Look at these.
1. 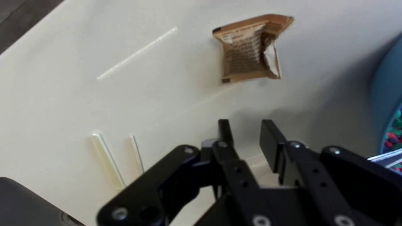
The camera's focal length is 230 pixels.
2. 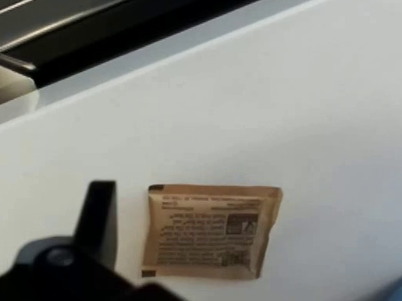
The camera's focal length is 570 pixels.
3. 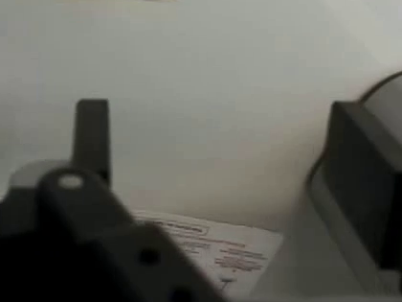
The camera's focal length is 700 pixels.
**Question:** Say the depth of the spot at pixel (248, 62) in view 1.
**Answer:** 18.4cm.

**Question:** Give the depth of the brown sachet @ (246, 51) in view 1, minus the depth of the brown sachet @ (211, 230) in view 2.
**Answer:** -7.7cm.

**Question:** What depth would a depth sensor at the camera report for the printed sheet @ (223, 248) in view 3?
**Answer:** 49.1cm.

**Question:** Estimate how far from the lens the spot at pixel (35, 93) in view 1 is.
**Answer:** 20.8cm.

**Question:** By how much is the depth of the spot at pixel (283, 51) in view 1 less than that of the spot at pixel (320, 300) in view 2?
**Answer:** 10.7cm.

